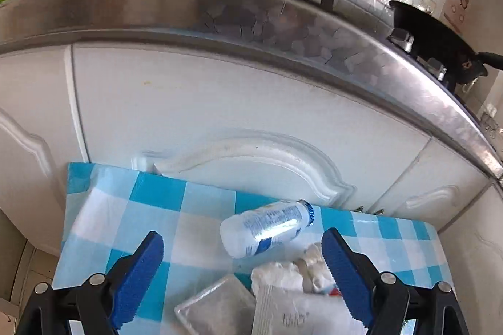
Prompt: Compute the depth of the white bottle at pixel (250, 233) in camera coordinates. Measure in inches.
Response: 7.2

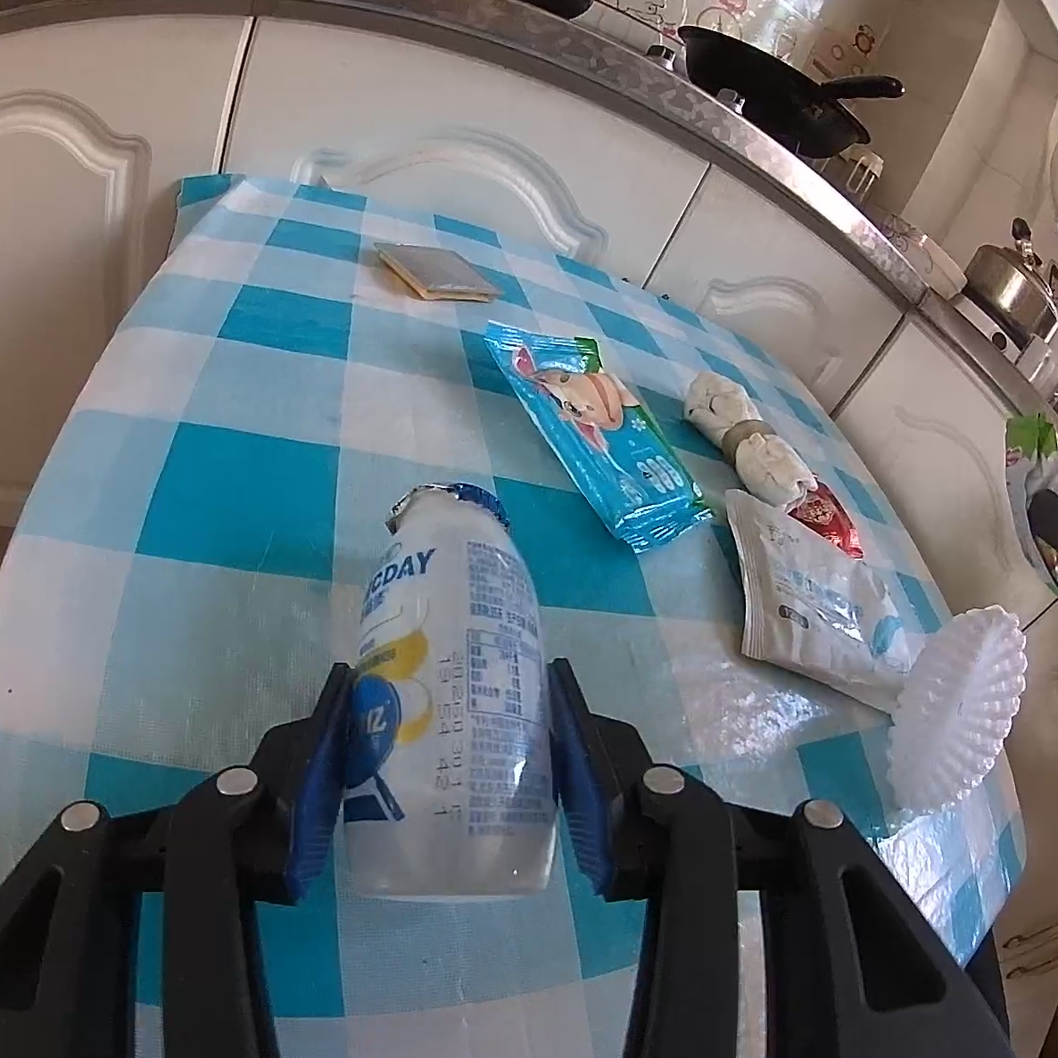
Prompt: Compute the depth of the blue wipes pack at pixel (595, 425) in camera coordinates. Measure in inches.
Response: 9.0

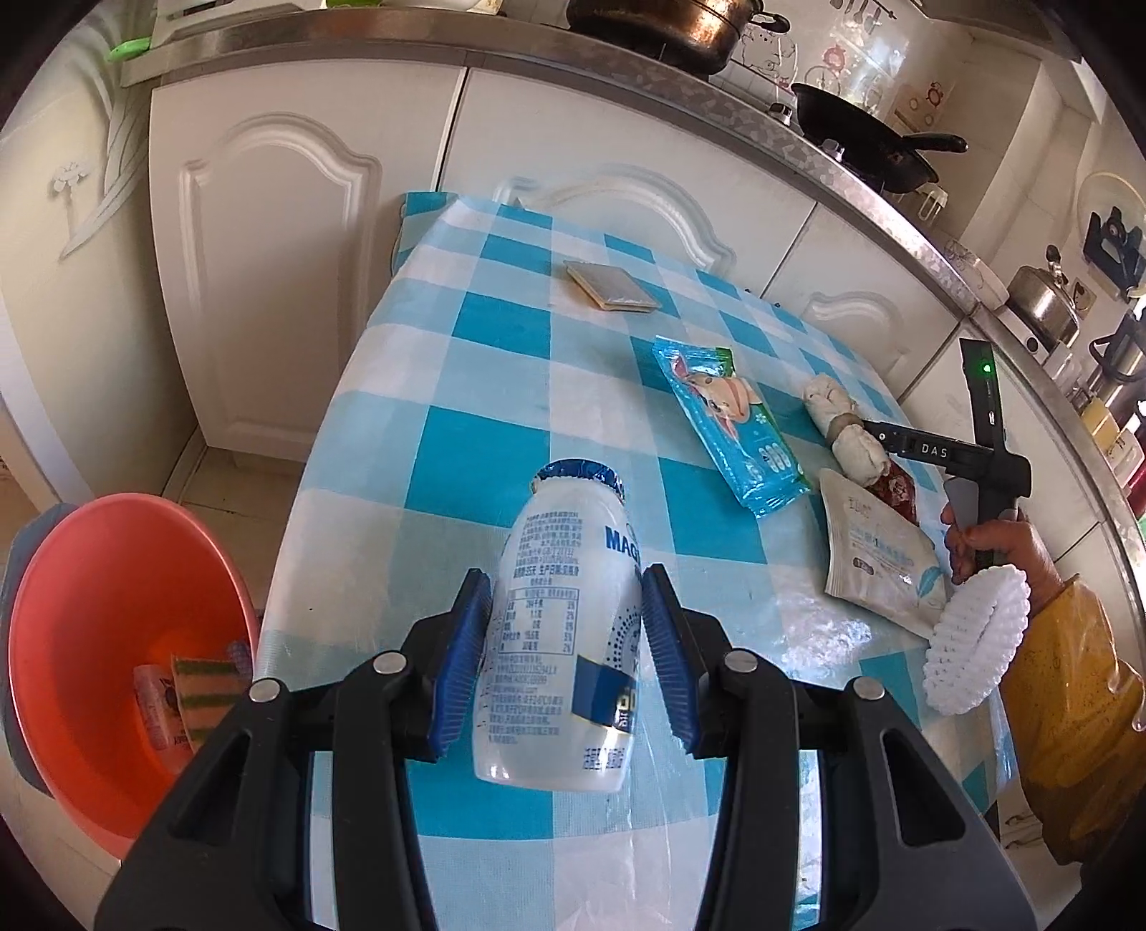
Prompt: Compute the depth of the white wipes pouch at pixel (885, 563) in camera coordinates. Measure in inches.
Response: 8.6

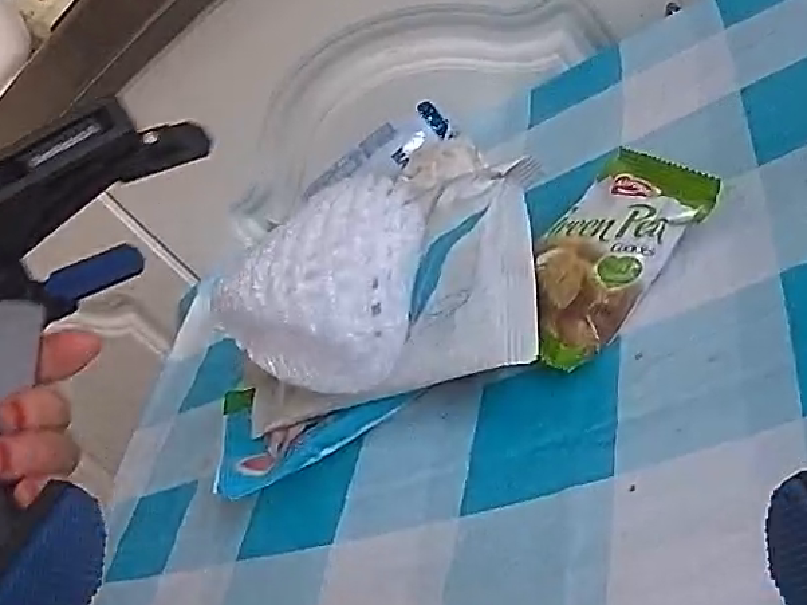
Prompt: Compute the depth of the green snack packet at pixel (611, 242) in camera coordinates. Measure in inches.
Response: 10.6

